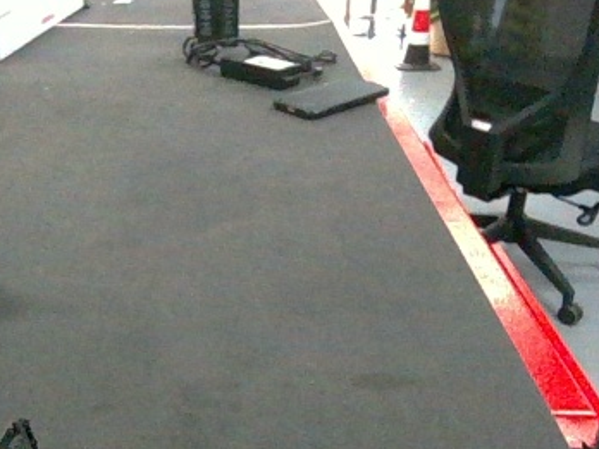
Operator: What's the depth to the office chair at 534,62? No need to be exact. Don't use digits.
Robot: one thousand seven hundred sixty-six millimetres
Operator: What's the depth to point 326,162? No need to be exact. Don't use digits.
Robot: eight hundred twenty-three millimetres
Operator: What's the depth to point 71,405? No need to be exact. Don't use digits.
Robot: four hundred fifteen millimetres
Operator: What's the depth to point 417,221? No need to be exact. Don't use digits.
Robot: six hundred ninety-three millimetres
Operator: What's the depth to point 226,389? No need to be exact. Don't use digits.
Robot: four hundred thirty-eight millimetres
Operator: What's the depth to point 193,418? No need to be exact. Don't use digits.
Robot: four hundred ten millimetres
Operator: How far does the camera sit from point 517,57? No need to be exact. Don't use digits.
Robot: one thousand seven hundred ninety-one millimetres
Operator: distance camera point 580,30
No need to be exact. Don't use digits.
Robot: one thousand six hundred fifty-two millimetres
